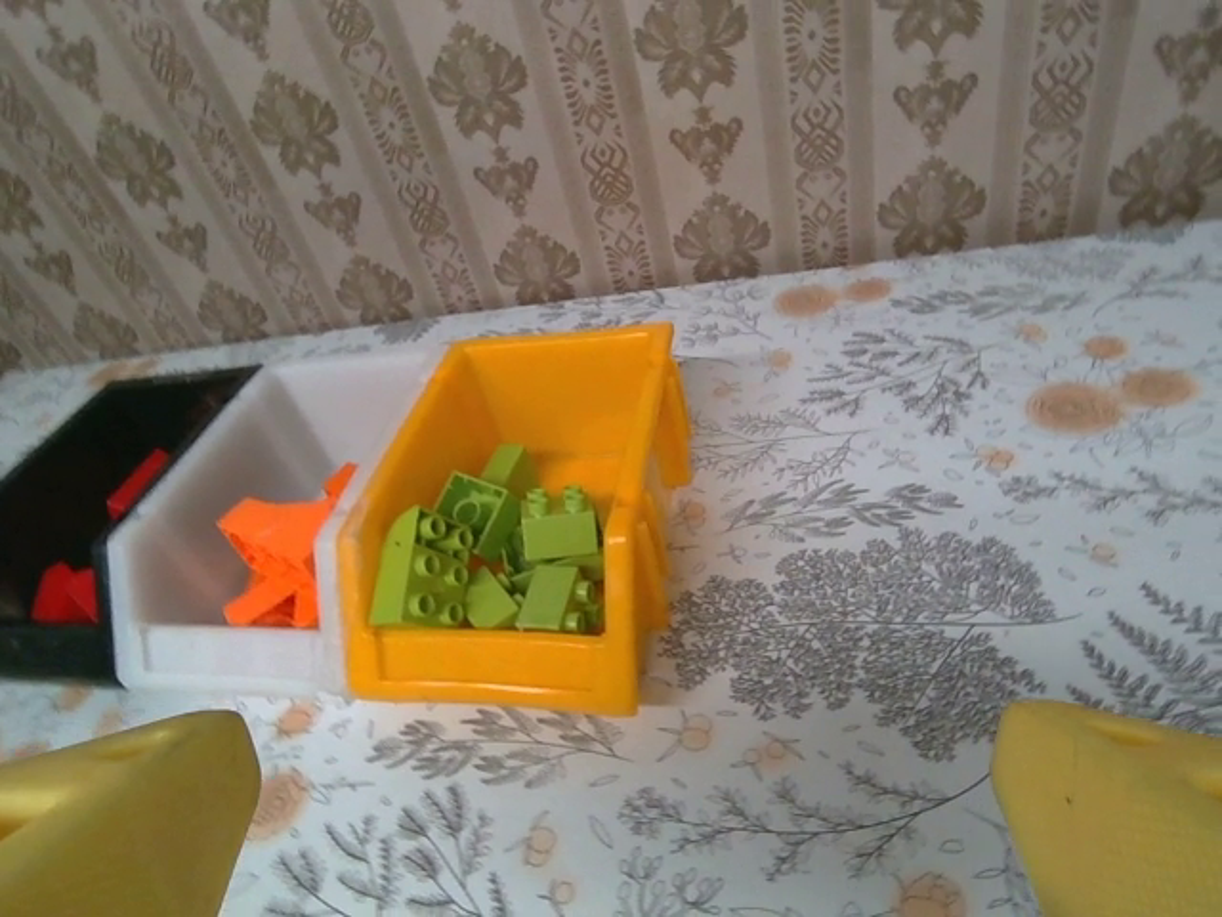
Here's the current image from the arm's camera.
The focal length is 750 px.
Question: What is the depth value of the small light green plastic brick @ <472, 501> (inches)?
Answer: about 13.4 inches

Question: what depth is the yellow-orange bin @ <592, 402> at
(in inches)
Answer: about 15.4 inches

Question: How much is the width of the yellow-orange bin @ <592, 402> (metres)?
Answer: about 0.127 metres

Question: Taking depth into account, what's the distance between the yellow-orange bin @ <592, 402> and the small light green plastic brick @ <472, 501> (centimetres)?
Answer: about 8.9 centimetres

